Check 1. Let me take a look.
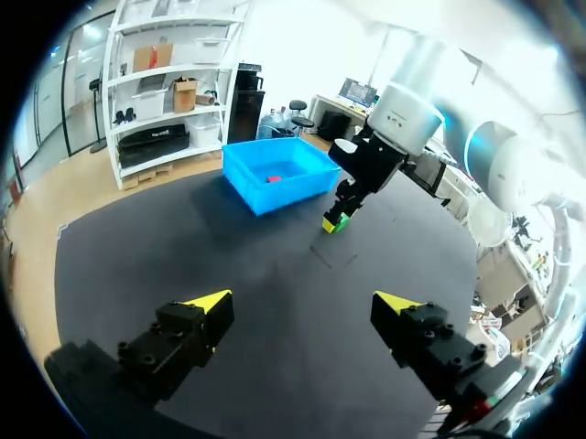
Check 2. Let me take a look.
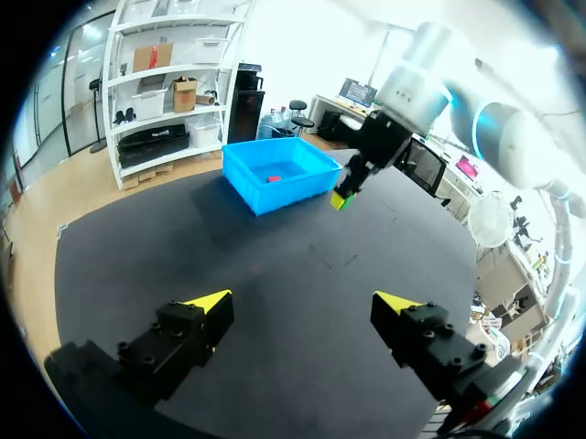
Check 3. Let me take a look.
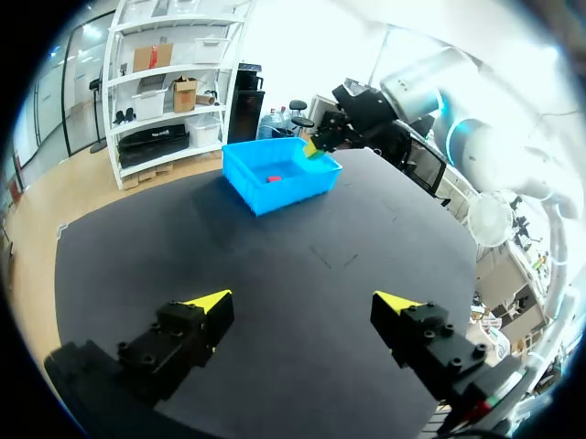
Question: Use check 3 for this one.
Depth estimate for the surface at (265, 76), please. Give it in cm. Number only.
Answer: 172.6

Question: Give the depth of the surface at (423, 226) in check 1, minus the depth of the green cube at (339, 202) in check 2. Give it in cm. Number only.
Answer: 19.1

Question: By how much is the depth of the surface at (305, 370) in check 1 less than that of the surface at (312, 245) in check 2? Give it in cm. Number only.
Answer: 14.8

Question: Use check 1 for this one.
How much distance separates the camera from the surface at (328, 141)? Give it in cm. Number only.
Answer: 282.6

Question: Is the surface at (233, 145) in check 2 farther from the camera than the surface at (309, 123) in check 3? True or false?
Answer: false

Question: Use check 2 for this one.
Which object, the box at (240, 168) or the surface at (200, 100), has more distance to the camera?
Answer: surface at (200, 100)

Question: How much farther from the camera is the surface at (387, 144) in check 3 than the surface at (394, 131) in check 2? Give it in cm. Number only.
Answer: 141.2

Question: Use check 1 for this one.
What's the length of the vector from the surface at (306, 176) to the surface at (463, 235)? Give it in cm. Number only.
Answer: 68.8

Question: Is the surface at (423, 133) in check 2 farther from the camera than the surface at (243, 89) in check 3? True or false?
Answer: false

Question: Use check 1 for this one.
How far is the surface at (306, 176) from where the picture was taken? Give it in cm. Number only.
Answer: 35.9

